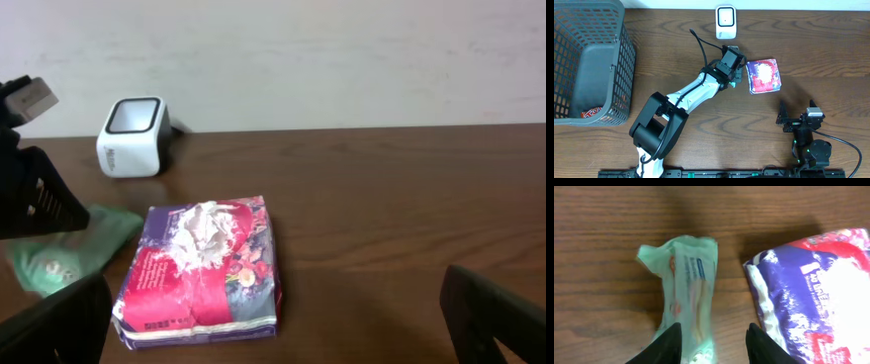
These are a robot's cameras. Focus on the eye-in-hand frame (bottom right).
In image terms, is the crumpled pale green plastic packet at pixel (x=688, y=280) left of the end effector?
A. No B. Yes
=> B
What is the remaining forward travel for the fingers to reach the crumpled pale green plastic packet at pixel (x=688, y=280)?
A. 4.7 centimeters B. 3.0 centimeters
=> B
